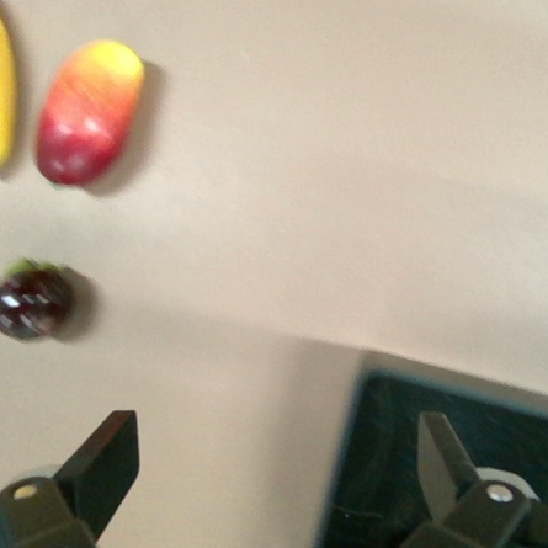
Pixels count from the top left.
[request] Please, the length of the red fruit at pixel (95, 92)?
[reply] 11.6 cm
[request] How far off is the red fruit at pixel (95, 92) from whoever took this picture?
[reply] 35.8 cm
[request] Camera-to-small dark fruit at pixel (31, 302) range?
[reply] 36.4 cm
